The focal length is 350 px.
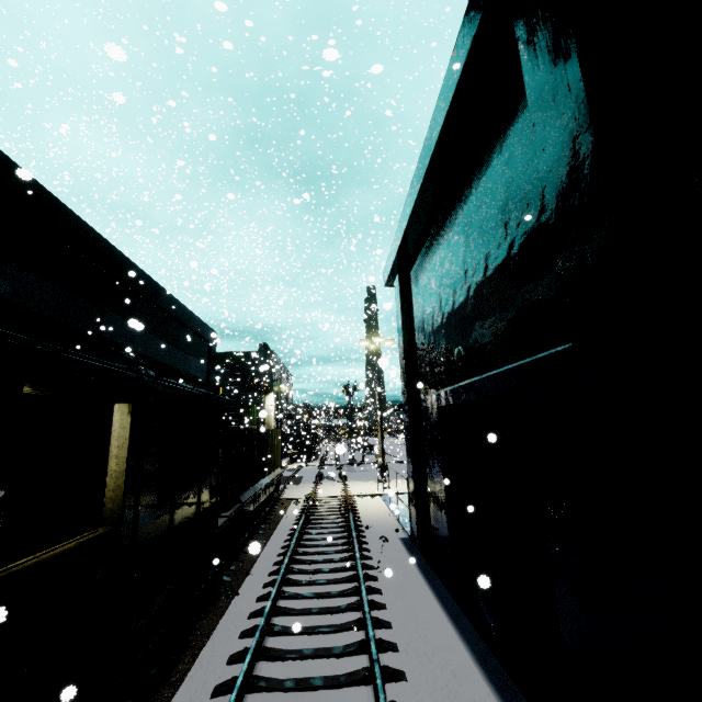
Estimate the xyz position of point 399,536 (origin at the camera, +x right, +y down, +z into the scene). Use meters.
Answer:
(1.85, 7.05, 13.31)

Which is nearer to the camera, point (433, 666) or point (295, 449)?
point (433, 666)

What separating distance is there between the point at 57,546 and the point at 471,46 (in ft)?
40.3

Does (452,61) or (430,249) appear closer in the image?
(452,61)

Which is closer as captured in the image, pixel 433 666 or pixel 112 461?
pixel 433 666

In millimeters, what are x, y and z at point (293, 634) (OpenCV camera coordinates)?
(-1133, 5579, 6906)

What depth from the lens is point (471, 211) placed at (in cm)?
795

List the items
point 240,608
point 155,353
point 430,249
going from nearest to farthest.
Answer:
1. point 240,608
2. point 430,249
3. point 155,353

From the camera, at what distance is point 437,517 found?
36.9 ft

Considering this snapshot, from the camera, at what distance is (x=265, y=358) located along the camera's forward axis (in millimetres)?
48344

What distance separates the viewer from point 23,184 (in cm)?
927

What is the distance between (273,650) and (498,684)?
3789 millimetres

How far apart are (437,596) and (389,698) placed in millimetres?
3786

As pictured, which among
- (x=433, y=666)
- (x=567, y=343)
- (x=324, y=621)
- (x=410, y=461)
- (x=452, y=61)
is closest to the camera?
(x=567, y=343)

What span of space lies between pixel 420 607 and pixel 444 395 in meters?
5.17

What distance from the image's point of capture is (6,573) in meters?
6.12

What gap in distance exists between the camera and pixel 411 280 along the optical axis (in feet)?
45.3

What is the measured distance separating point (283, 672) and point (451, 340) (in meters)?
7.73

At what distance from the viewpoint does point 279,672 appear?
585 cm

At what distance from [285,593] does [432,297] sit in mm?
8991

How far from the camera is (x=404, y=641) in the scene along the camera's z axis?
6.64 metres

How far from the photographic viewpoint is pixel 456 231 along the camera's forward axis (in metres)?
8.86

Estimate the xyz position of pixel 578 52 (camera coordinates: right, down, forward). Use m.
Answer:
(2.47, -3.24, 3.80)
